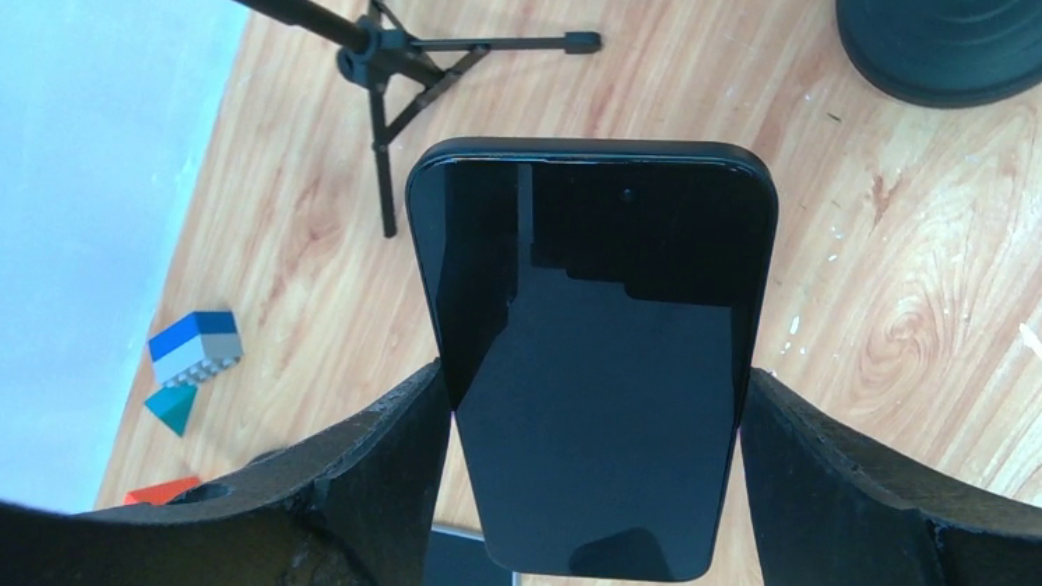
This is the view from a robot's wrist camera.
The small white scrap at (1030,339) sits 265 millimetres from the camera.
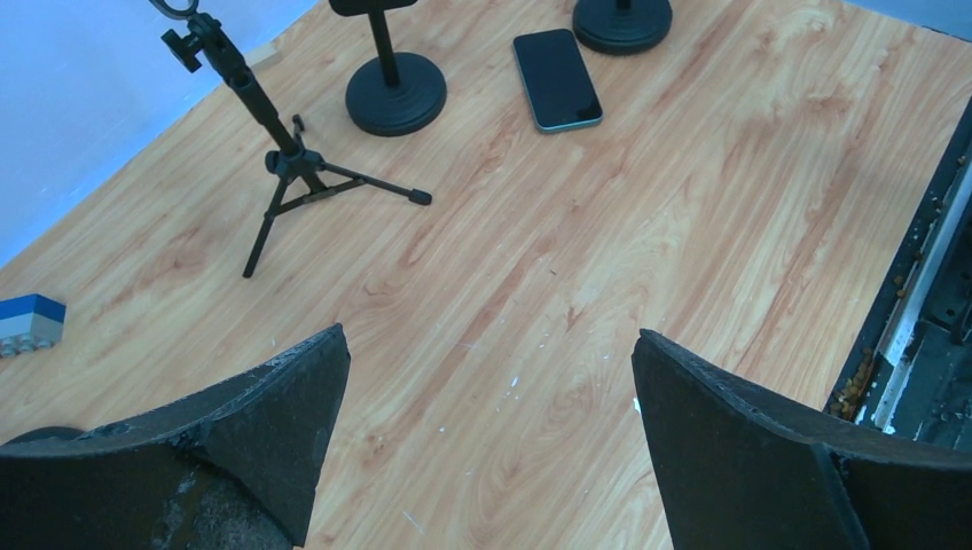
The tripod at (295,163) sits 434 millimetres from the camera.
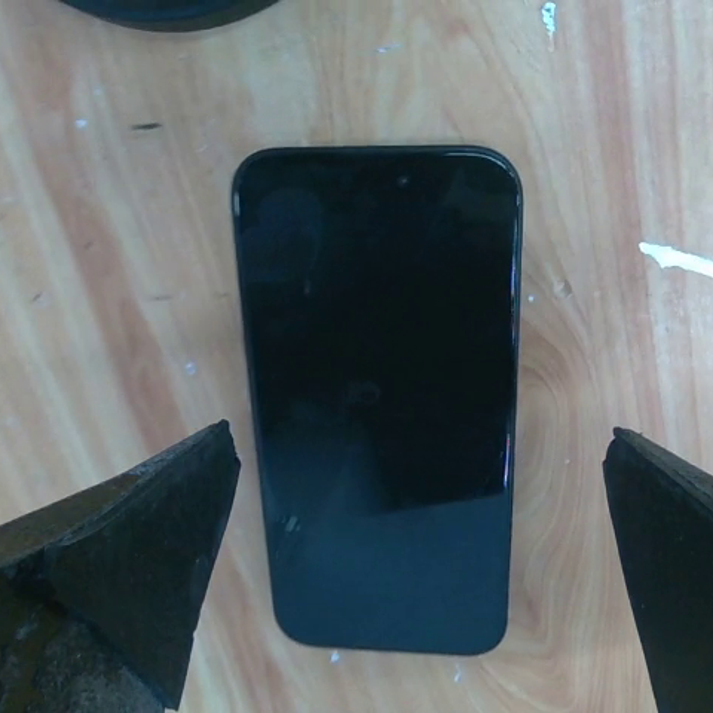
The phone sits 158 millimetres from the camera.
